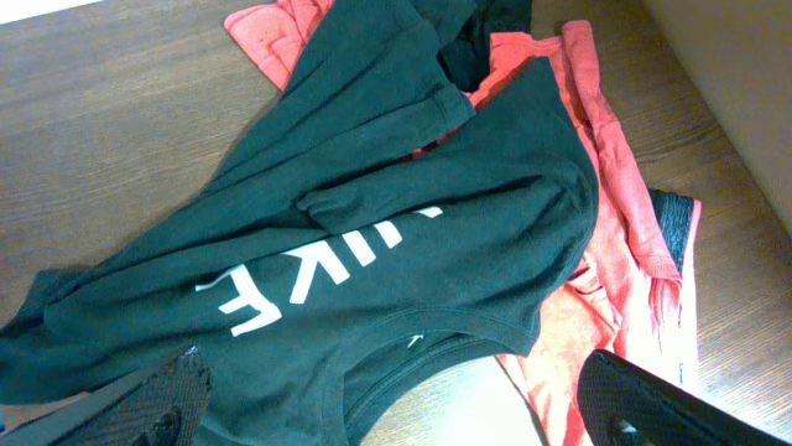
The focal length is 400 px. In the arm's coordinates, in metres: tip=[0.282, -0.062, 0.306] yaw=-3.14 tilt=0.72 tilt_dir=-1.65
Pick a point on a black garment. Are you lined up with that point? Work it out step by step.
Black garment: at (319, 335)
Spot straight below the gripper: (370, 348)
Offset right in the image ≈ -0.047 m
Offset up in the image ≈ 0.011 m
Image right, in the arm's axes = (cos(yaw), sin(yaw)) = (cos(-3.14), sin(-3.14)) = (-1.000, -0.002)
Image up, in the arm's axes = (-sin(yaw), cos(yaw)) = (0.002, -1.000)
Move = offset right · image right + offset up · image up = -0.047 · (-1.000, -0.002) + 0.011 · (0.002, -1.000) = (0.047, -0.011) m
Target = tip + move = (0.282, -0.062) + (0.047, -0.011) = (0.329, -0.073) m
Distance to move = √(0.047² + (-0.011)²) = 0.048 m
Lined up (within 0.02 m)? 0.048 ≥ 0.02, so no
